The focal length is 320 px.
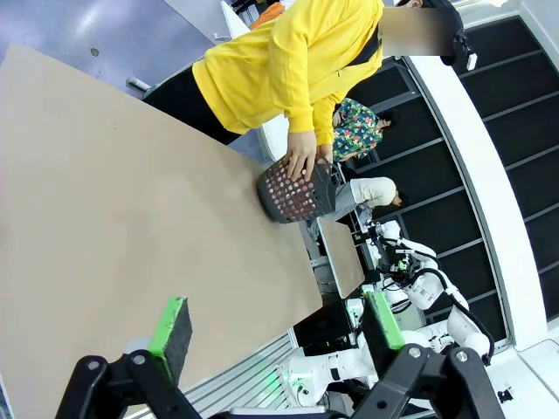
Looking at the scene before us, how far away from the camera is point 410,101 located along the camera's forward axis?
12.908 ft

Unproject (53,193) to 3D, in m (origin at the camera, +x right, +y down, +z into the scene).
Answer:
(-0.319, -0.030, 0.369)

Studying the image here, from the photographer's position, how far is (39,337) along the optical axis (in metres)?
0.282

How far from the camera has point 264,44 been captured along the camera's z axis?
79.1 cm

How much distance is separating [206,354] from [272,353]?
54.2 cm

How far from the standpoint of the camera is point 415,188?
12.980ft

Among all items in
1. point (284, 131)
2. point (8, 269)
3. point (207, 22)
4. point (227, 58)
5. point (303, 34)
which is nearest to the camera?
point (8, 269)

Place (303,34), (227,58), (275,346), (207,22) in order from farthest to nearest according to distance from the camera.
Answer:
(207,22) > (275,346) > (227,58) > (303,34)

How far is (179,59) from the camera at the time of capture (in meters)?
2.713

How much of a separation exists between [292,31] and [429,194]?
373.1cm

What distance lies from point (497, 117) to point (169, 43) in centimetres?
406.5

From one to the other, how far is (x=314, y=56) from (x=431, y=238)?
146.35 inches

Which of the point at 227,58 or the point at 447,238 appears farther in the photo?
the point at 447,238

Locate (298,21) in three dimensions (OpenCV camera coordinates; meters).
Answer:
(0.049, -0.498, 0.714)

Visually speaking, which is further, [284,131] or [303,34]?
[284,131]

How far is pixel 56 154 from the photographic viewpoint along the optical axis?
389 millimetres

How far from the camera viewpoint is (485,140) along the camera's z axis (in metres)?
3.483

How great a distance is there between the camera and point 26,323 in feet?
0.895

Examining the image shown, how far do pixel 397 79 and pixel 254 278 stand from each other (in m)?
4.155

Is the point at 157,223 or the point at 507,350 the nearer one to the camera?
the point at 157,223

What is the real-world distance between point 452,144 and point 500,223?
1226 mm

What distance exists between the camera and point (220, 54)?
82.1cm

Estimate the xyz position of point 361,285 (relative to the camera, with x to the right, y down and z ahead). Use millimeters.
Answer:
(726, 627, 2700)
